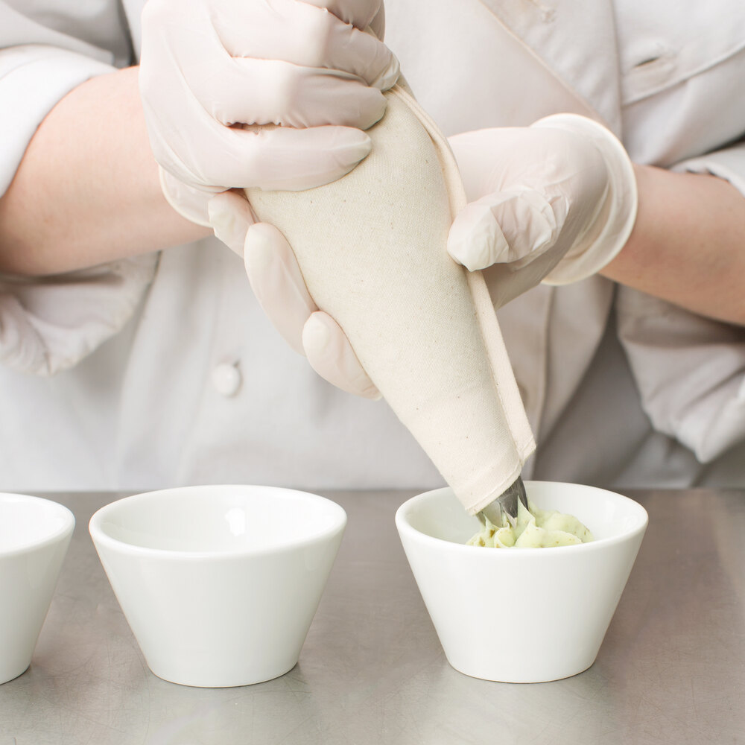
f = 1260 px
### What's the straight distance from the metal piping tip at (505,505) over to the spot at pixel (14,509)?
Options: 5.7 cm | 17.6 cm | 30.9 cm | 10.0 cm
17.6 cm

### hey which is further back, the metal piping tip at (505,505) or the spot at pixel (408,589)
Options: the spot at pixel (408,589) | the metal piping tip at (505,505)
the spot at pixel (408,589)

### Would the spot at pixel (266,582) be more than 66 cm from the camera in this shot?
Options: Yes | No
No

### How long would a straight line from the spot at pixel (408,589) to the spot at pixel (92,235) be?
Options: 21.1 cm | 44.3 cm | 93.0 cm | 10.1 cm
21.1 cm

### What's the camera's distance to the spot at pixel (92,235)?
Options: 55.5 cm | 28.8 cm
55.5 cm

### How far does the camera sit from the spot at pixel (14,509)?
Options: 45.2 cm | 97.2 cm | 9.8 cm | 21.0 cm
45.2 cm

